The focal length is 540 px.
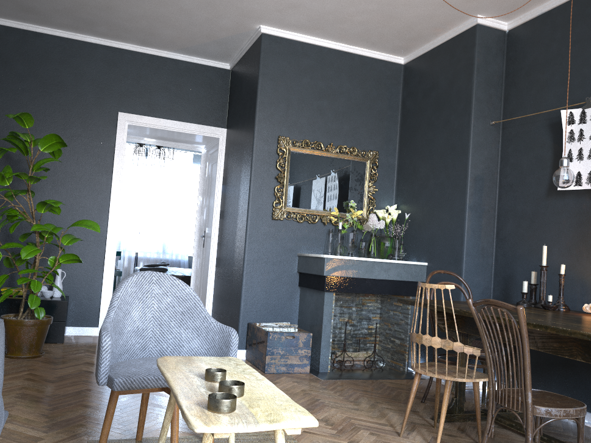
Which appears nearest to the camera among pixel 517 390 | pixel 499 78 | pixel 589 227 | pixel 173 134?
pixel 517 390

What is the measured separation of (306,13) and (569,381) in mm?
3477

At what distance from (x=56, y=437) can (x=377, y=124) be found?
3.96 m

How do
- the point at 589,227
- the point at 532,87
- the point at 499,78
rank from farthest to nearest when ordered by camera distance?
the point at 499,78 > the point at 532,87 > the point at 589,227

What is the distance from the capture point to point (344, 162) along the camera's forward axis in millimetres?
5186

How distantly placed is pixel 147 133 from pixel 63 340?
8.43ft

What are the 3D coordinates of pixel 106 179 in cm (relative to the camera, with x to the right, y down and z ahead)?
(-193, -43, 550)

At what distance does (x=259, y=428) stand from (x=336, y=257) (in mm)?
3257

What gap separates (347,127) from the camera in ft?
17.2

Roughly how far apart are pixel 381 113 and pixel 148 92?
244 centimetres

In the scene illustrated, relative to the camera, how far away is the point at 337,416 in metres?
3.23

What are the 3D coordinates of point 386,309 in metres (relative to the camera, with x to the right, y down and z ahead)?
(0.87, 0.83, 5.13)

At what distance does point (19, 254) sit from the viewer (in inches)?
167

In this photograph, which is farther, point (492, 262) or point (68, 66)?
point (68, 66)

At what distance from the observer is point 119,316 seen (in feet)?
7.98

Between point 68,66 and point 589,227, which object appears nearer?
point 589,227

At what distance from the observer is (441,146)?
477 cm

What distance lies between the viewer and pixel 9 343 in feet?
13.4

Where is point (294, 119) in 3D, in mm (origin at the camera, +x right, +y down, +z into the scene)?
(-9, -943, 5037)

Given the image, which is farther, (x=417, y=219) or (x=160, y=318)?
(x=417, y=219)

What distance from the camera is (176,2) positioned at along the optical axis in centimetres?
458

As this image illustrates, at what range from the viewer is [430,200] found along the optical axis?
4.84 meters

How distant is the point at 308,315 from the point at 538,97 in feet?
8.38
